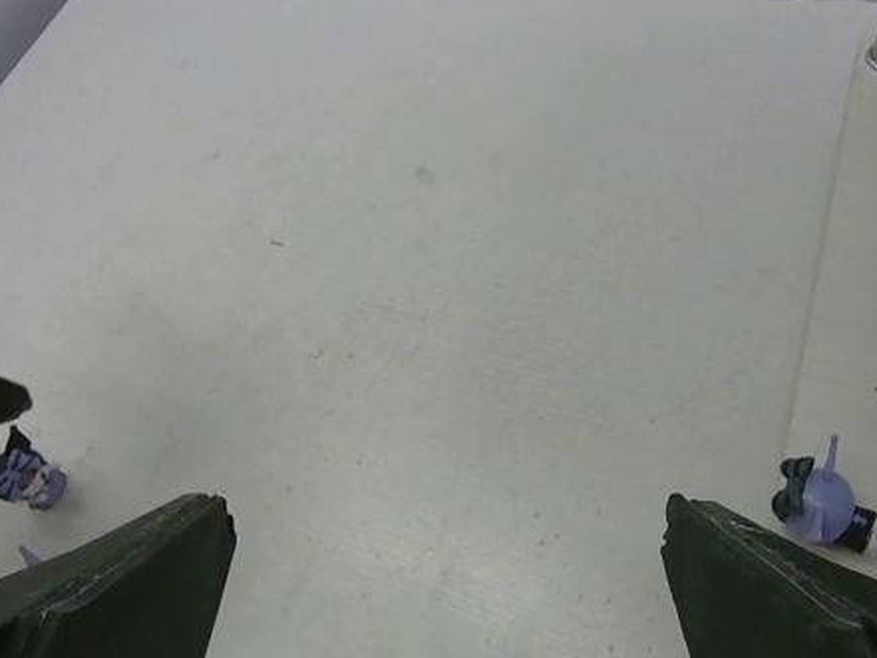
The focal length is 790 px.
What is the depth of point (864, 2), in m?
0.62
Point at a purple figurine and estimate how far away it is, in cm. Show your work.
Pixel: (816, 505)
Opposite edges: (798, 460), (841, 545)
Size in pixels = √((841 − 798)² + (545 − 460)²) = 95 px
Actual size ≈ 4.5 cm
Depth = focal length × actual size ÷ size in pixels = 790 × 4.5 ÷ 95 = 37.4 cm
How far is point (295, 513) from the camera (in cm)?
51.4
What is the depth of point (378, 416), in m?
0.54
